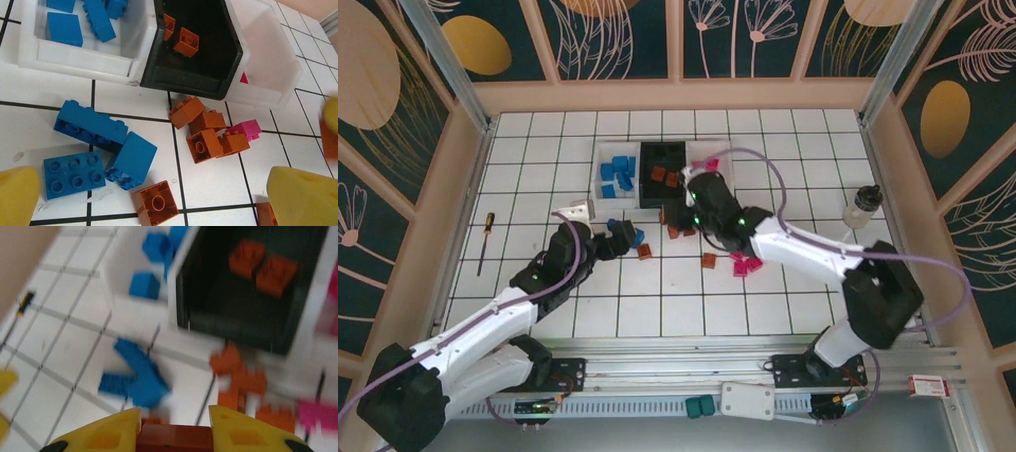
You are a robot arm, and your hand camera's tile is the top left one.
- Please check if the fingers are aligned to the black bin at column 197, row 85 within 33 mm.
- No.
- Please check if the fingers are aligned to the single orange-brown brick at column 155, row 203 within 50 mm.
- No.
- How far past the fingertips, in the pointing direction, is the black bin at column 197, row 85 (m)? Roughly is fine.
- 0.19 m.
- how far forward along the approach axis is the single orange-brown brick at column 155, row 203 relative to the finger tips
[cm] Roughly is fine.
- 8 cm.
